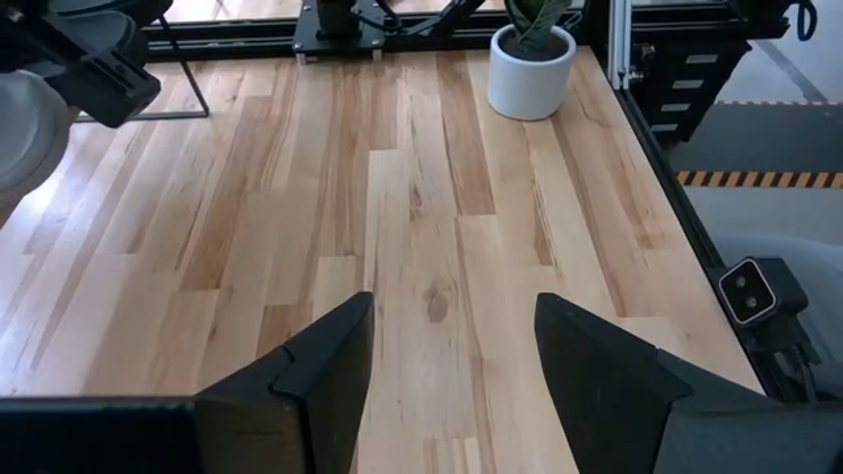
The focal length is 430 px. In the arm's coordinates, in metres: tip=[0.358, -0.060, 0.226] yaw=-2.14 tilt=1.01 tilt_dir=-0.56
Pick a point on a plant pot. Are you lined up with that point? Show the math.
Plant pot: at (528, 83)
Spot straight below the gripper: below the image
Offset right in the image ≈ 0.105 m
Offset up in the image ≈ 0.384 m
Image right, in the arm's axes = (cos(yaw), sin(yaw)) = (cos(-2.14), sin(-2.14)) = (-0.539, -0.842)
Image up, in the arm's axes = (-sin(yaw), cos(yaw)) = (0.842, -0.539)
Move = offset right * image right + offset up * image up = 0.105 * (-0.539, -0.842) + 0.384 * (0.842, -0.539) = (0.267, -0.295) m
New position = tip + move = (0.358, -0.060) + (0.267, -0.295) = (0.625, -0.355) m
Length of the move = sqrt(0.267^2 + (-0.295)^2) = 0.398 m
Lined up (within 0.02 m)? 0.398 >= 0.02, so no
